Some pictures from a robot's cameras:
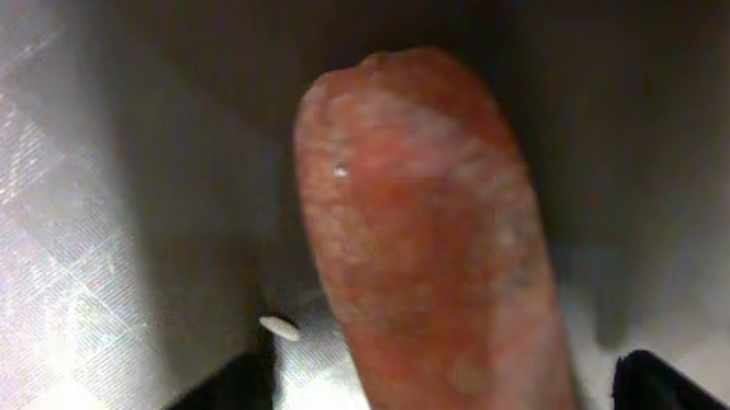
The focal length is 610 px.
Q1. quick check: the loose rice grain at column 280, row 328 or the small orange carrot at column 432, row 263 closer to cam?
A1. the small orange carrot

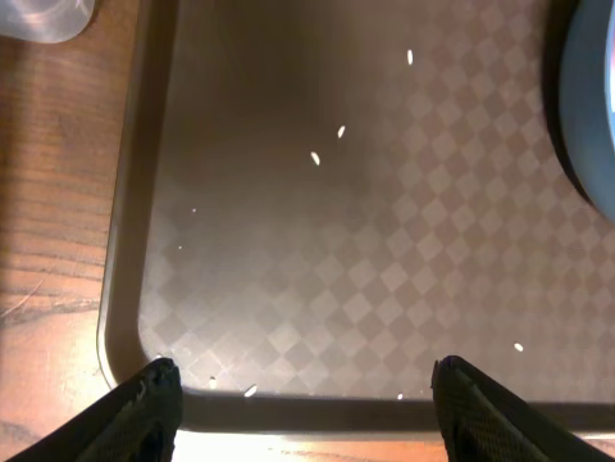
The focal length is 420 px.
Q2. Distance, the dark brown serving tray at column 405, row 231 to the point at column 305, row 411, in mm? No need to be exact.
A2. about 102 mm

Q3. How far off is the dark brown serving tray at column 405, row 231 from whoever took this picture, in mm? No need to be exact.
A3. about 213 mm

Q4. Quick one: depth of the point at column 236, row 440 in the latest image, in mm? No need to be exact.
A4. about 192 mm

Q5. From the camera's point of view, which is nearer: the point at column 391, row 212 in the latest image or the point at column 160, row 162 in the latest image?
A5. the point at column 160, row 162 in the latest image

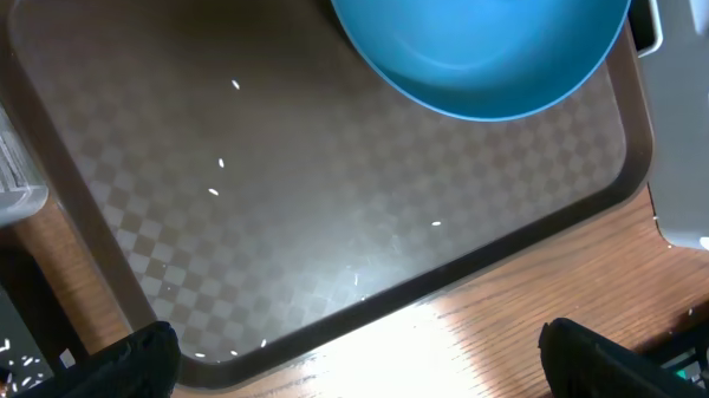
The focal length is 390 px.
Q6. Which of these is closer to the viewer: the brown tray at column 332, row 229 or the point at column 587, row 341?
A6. the point at column 587, row 341

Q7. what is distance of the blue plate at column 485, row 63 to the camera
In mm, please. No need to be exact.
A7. about 281 mm

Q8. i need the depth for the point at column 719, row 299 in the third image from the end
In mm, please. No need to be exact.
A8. about 98 mm

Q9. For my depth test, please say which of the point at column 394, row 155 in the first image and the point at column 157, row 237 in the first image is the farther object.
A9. the point at column 157, row 237 in the first image

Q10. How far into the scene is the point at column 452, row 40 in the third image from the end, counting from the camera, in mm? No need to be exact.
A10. about 84 mm

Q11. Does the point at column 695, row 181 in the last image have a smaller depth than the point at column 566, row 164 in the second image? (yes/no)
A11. no

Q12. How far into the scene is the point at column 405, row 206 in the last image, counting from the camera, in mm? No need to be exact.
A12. about 284 mm

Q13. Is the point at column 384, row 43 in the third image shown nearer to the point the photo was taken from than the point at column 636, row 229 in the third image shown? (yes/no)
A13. yes

